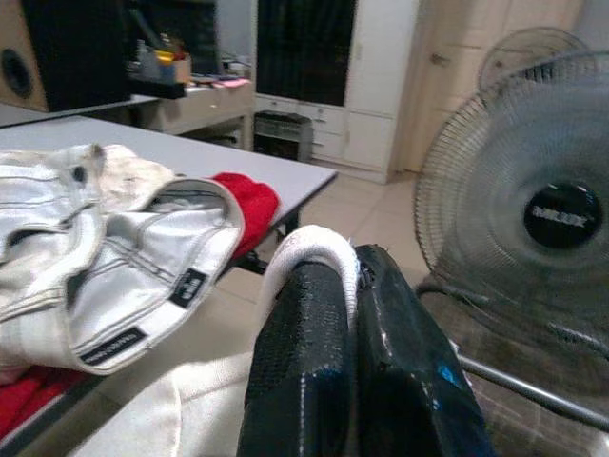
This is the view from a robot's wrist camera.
(1) Which has the larger depth value, pixel (122, 172) or pixel (171, 183)?
Solution: pixel (122, 172)
(2) How much distance separates the camera from pixel (571, 167)? (in millimeters) A rough figure will do. Number only.
Solution: 582
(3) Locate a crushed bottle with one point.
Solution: Crushed bottle not visible
(4) Where in the image do you see a fan, and how far from the camera (in millimeters)?
Solution: (519, 204), 634 millimetres
